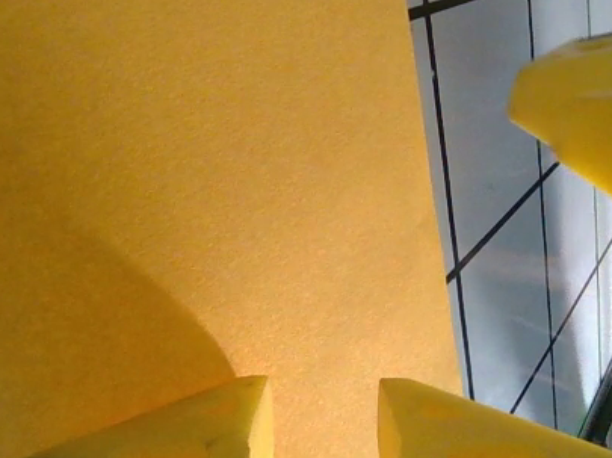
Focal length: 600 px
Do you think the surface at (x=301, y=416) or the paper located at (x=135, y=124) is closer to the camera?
The paper located at (x=135, y=124).
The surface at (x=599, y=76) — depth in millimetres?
157mm.
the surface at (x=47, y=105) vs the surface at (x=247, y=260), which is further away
The surface at (x=247, y=260).
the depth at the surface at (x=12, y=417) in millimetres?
104mm.
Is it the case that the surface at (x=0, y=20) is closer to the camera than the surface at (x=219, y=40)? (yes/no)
Yes.
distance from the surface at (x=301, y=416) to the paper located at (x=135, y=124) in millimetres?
93mm.
